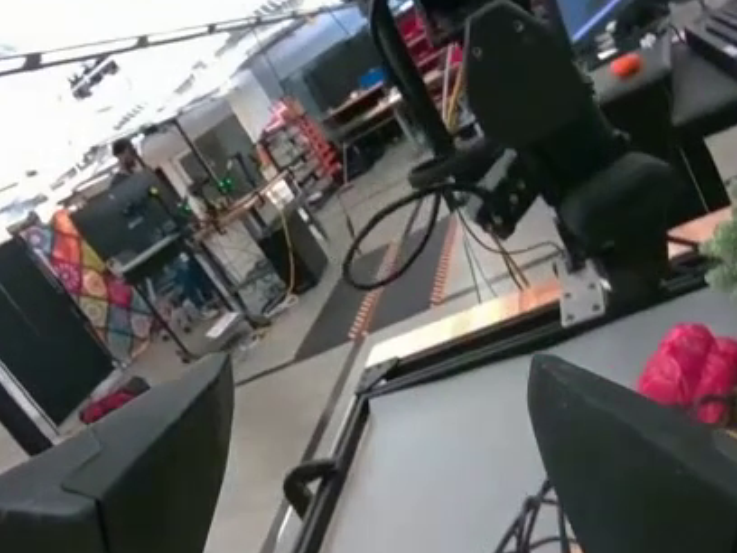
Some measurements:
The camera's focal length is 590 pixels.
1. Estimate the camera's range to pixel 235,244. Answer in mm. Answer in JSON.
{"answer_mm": 4741}
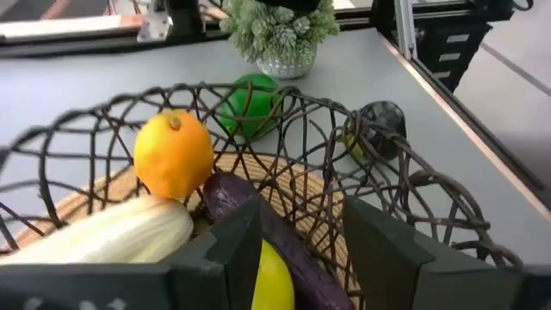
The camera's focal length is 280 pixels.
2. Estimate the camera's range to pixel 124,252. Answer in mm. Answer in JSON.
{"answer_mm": 174}
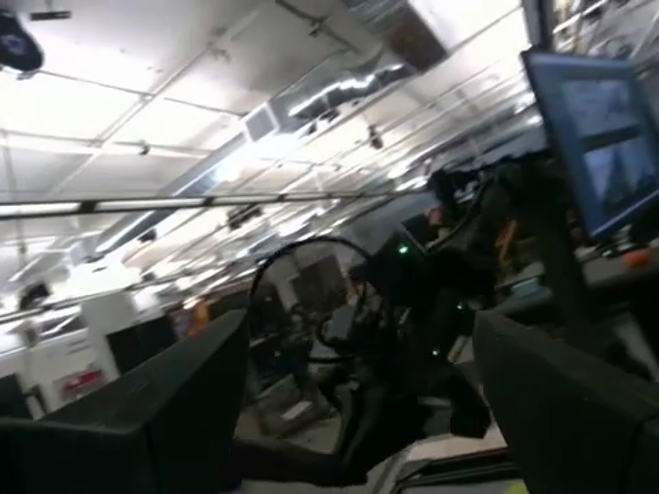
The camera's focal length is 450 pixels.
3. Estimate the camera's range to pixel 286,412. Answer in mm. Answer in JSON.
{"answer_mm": 4238}
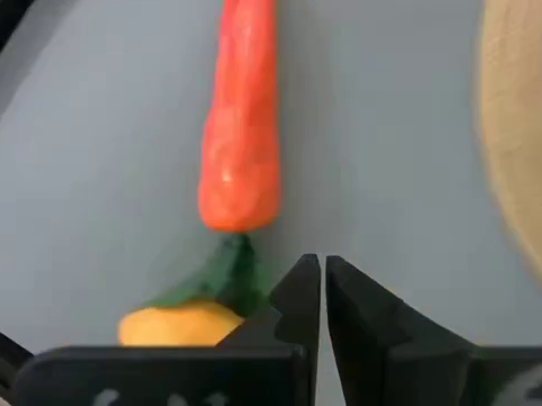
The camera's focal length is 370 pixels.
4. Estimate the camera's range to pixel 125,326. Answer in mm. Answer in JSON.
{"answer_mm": 184}
